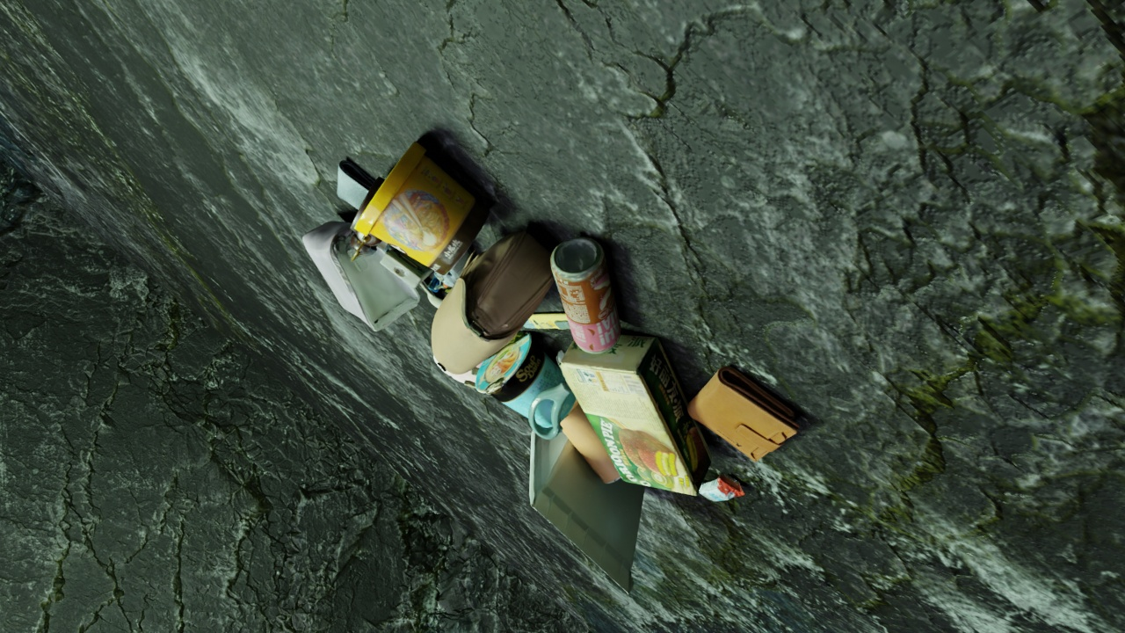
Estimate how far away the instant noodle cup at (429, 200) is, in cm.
91.0
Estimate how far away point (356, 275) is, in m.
1.12
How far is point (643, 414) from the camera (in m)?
0.97
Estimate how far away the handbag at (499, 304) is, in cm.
94.1
